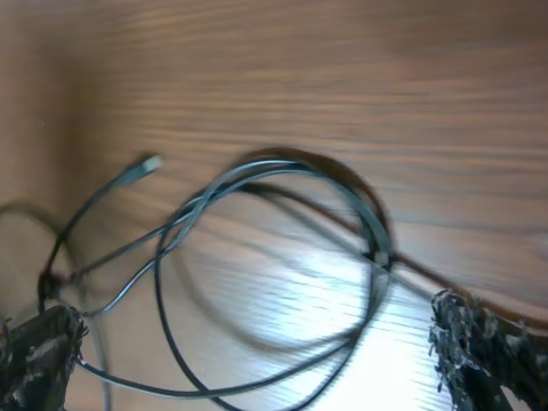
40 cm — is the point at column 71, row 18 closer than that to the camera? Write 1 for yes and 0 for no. 1
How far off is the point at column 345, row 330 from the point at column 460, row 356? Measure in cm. 16
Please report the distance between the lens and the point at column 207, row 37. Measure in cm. 23
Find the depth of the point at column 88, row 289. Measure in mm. 332
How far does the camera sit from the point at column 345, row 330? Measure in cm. 23
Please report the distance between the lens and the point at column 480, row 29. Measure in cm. 17
